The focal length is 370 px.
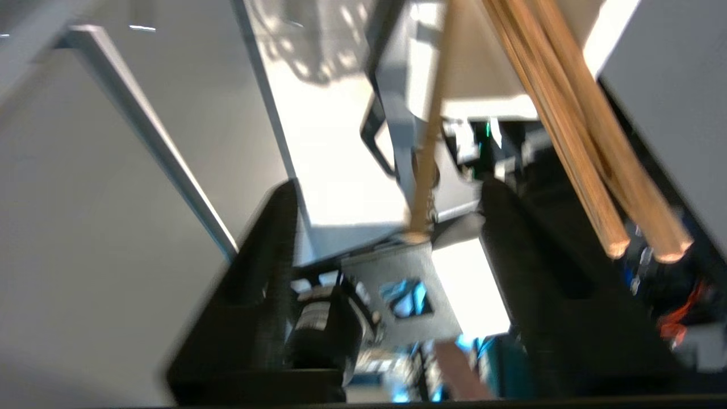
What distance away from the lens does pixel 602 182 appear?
0.454ft

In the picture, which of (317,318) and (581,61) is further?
(317,318)

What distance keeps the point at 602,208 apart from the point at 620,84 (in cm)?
11.6

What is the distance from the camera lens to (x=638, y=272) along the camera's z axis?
14.25 inches

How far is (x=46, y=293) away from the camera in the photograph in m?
0.261

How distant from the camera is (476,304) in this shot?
0.409 m

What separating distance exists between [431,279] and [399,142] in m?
0.310

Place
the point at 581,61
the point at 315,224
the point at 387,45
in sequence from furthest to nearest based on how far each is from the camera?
the point at 315,224
the point at 387,45
the point at 581,61

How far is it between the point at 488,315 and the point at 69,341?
1.268 ft

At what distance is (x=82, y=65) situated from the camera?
0.304 meters

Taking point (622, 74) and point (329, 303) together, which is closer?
point (622, 74)

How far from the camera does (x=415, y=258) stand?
407 millimetres

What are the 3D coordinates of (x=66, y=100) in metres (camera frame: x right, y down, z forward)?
(-0.230, -0.085, 0.286)

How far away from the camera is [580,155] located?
0.139 metres

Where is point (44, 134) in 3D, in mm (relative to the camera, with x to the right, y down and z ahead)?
(-231, -55, 266)

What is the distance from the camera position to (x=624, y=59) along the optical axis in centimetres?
20.7

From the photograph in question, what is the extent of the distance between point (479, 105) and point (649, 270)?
32.0 centimetres

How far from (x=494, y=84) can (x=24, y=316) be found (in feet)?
1.056

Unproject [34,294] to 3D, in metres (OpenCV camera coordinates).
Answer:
(-0.226, 0.058, 0.253)

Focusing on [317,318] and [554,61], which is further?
[317,318]

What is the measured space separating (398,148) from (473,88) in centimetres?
50.5

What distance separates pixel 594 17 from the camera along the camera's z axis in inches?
5.58

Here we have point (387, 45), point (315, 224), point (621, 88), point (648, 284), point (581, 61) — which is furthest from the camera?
point (315, 224)
